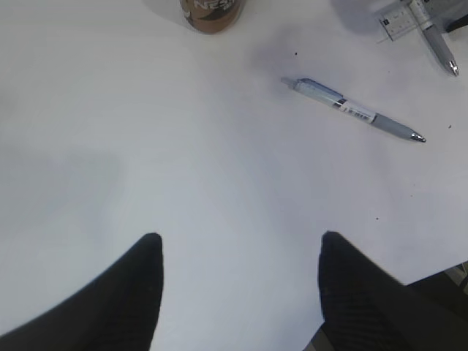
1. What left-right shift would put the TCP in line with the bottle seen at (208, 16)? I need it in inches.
1.1 to the left
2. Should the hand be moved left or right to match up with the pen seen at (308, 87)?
right
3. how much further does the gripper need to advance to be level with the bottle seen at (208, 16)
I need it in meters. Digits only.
0.243
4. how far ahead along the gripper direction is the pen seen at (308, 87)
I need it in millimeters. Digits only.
254
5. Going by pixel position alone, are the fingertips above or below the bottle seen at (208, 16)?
below
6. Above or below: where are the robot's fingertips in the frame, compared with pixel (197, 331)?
above
